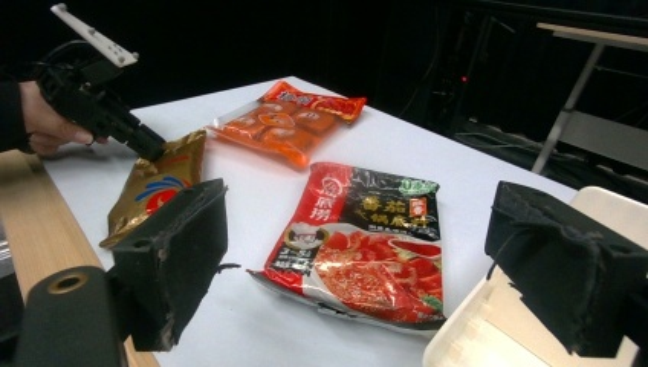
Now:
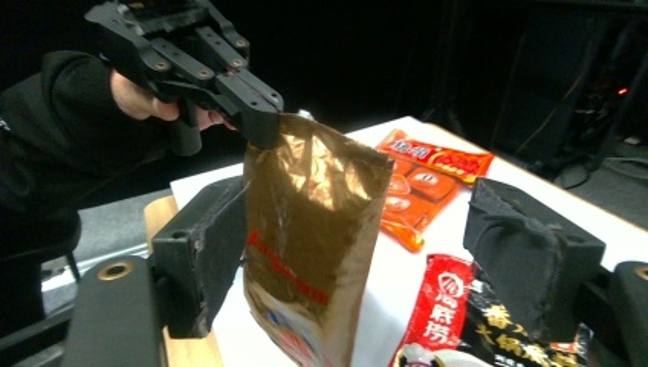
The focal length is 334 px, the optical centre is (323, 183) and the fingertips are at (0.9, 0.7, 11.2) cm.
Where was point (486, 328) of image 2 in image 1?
[362, 211]
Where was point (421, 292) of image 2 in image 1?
[306, 190]
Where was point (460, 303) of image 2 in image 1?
[340, 196]
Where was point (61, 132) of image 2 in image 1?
out of view
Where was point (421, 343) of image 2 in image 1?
[307, 221]
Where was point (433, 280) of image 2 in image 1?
[317, 182]
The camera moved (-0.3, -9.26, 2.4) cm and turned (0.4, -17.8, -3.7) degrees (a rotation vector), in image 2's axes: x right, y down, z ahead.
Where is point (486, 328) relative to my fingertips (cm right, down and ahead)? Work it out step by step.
Same point in image 1: (362, 211)
Lens distortion: small
Without the rotation = (362, 211) rotated by (-0.4, 17.8, 3.7) degrees = (473, 222)
Shift in y = 222 - 328 = -106 px
Pixels from centre = 222 - 183 = 39 px
Depth = (focal length * move down - pixels from centre * move ahead) / shift = (334 * (-9.26) - 39 * 2.4) / (-106) = (-3092.84 - 93.6) / (-106) = -3186.44 / (-106) = 30.1 cm
Right of the camera ~ 14.9 cm
Down from the camera ~ 13.2 cm
Offset = (right, down, depth) - fingertips = (14.9, 13.2, 30.1) - (0.9, 0.7, 11.2) = (14.0, 12.5, 18.9) cm
Would the fingertips close on that exact spot? no
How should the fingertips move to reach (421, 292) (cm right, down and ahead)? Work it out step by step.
Same point in image 1: (306, 190)
Lens distortion: small
Without the rotation = (306, 190) rotated by (-0.4, 17.8, 3.7) degrees = (411, 195)
Shift in y = 195 - 292 = -97 px
Pixels from centre = 195 - 183 = 12 px
Depth = (focal length * move down - pixels from centre * move ahead) / shift = (334 * (-9.26) - 12 * 2.4) / (-97) = (-3092.84 - 28.8) / (-97) = -3121.64 / (-97) = 32.2 cm
Right of the camera ~ 9.5 cm
Down from the camera ~ 10.7 cm
Offset = (right, down, depth) - fingertips = (9.5, 10.7, 32.2) - (0.9, 0.7, 11.2) = (8.6, 10.0, 21.0) cm
Would the fingertips close on that exact spot? no
